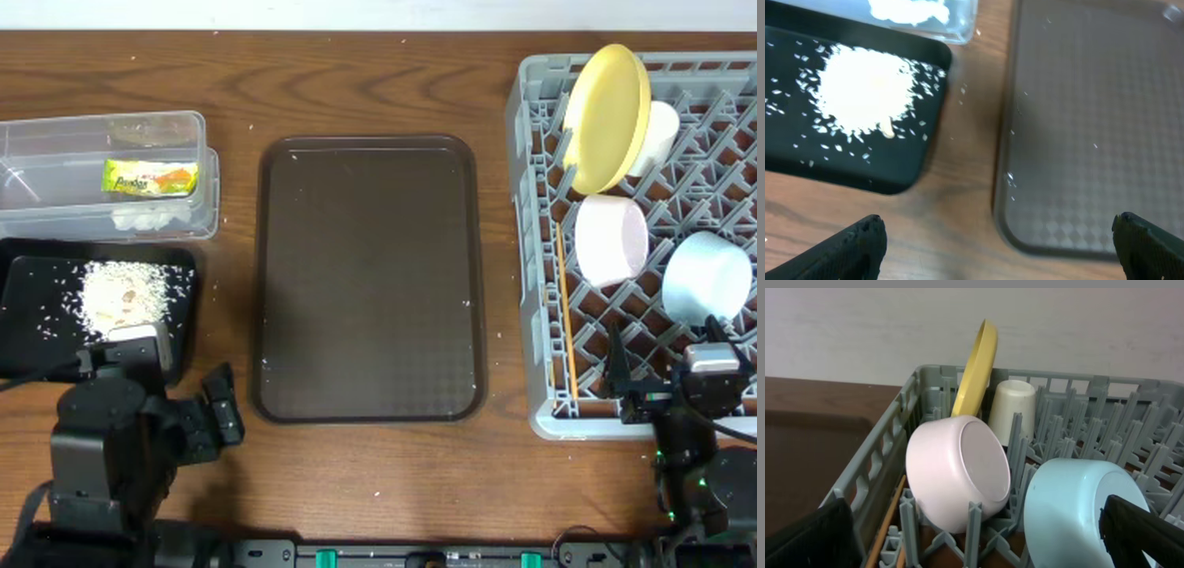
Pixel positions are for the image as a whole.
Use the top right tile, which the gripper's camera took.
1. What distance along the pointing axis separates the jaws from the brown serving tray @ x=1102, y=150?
Approximately 0.225 metres
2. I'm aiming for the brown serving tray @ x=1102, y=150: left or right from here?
Right
